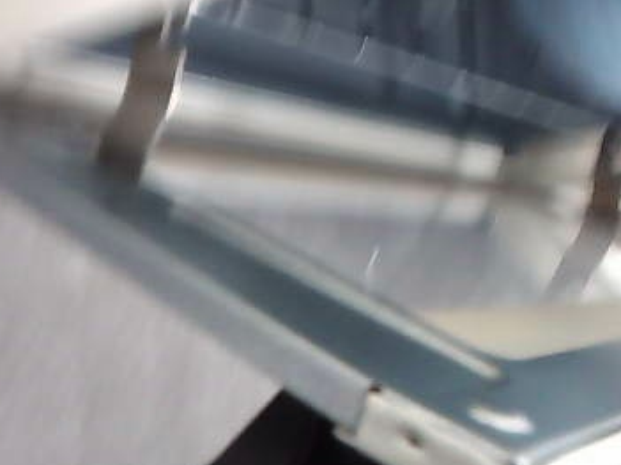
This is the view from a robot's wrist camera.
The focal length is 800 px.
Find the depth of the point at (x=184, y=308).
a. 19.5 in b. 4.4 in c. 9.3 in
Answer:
b
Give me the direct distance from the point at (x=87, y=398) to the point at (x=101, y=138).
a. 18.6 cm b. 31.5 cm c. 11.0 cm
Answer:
c
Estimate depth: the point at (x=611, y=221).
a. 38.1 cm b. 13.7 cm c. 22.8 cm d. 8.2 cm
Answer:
a
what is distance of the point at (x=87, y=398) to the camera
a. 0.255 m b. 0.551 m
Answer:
a
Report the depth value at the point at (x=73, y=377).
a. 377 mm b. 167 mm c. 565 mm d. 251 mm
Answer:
d
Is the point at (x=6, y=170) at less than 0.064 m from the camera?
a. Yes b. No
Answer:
b
